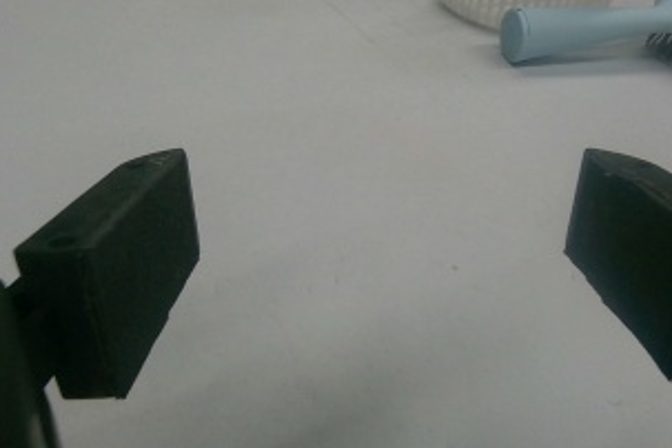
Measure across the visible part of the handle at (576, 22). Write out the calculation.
Actual span ≈ 8.6 cm
Edges: (501, 39), (638, 9)
Span in pixels = √((638 − 501)² + (39 − 9)²) = 140 px
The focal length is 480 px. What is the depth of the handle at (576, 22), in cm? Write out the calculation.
Distance from the camera = focal length × actual span / span in pixels = 480 × 8.6 / 140 = 29.5 cm
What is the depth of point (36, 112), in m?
0.211
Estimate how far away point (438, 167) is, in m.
0.211
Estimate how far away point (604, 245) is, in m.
0.088
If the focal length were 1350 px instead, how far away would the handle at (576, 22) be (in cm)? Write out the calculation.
Distance from the camera = focal length × actual span / span in pixels = 1350 × 8.6 / 140 = 82.9 cm
